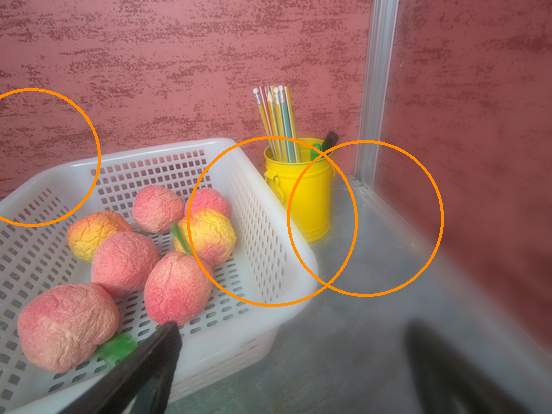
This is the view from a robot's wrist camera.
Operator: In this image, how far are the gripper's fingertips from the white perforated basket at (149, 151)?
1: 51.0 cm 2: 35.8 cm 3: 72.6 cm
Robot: 2
